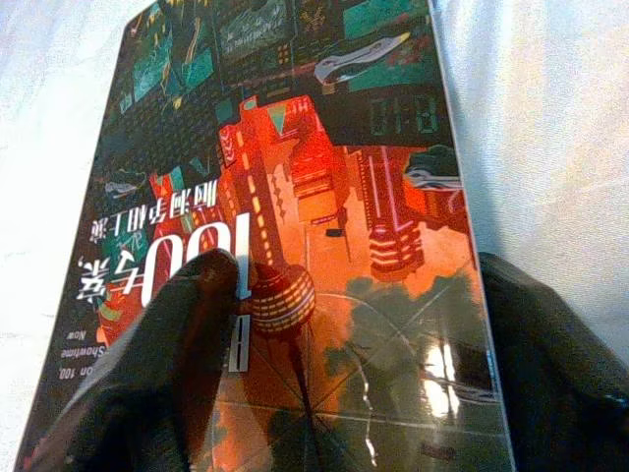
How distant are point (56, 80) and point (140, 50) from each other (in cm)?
11.6

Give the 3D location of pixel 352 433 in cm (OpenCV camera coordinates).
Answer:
(0.8, 4.1, 8.2)

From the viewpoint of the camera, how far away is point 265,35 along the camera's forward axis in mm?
127

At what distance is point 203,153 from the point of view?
0.130m

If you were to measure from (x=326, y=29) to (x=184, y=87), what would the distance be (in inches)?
2.32

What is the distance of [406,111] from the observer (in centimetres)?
9.4

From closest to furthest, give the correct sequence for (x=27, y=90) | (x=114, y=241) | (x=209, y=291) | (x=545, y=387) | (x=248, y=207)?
(x=545, y=387) < (x=209, y=291) < (x=248, y=207) < (x=114, y=241) < (x=27, y=90)

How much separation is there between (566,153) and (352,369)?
0.070m

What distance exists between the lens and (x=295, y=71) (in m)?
0.116

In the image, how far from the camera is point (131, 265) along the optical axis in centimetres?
13.2

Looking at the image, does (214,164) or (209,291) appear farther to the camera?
(214,164)

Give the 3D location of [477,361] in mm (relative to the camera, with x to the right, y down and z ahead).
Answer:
(30, 23, 73)

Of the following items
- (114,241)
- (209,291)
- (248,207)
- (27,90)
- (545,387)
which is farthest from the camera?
(27,90)

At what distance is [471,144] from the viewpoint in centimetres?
10.8

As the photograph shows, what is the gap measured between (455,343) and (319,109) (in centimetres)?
6.8

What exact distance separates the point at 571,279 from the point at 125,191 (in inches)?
5.53

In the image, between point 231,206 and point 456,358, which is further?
point 231,206

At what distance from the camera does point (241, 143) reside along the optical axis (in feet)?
0.400

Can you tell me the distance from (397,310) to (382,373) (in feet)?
0.043

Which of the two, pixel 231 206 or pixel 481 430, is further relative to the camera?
pixel 231 206

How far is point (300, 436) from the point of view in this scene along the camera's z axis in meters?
0.088

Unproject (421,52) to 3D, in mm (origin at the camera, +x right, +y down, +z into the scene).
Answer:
(26, -44, 96)

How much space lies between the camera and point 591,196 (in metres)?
0.089
